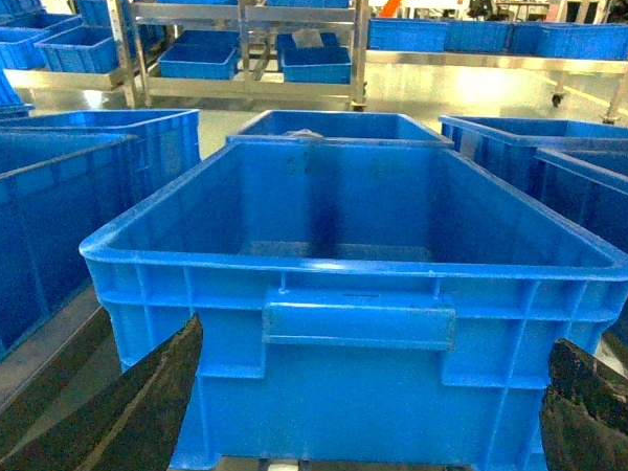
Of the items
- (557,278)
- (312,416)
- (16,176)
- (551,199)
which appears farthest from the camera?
(551,199)

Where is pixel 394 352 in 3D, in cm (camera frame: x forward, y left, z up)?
(24.4, -4.7, -6.8)

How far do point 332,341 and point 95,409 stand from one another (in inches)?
6.32

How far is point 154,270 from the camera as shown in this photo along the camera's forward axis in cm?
22.9

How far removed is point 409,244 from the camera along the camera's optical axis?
652 mm

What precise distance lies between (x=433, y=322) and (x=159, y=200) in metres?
0.223

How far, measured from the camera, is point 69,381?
38.4cm

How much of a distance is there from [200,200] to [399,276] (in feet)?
0.864

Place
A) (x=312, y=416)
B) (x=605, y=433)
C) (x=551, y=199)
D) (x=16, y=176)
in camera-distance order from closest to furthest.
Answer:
(x=605, y=433), (x=312, y=416), (x=16, y=176), (x=551, y=199)

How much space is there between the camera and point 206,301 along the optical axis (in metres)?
0.232

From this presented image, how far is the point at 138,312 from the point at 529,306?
21.9cm

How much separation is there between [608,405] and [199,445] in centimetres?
26.1

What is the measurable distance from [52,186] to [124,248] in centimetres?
25.4

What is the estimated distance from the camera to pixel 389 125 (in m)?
1.038

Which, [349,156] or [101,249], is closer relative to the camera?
[101,249]

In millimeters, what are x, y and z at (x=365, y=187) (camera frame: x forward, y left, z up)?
(628, -77, 71)

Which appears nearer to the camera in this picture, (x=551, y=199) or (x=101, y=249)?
(x=101, y=249)

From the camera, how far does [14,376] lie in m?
0.343

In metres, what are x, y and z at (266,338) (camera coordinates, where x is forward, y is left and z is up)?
(0.226, 0.026, -0.056)

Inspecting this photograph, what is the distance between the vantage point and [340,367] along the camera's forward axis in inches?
9.80

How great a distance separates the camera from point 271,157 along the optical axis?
61.6 centimetres

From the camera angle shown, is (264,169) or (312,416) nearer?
(312,416)

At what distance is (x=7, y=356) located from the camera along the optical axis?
0.389 meters
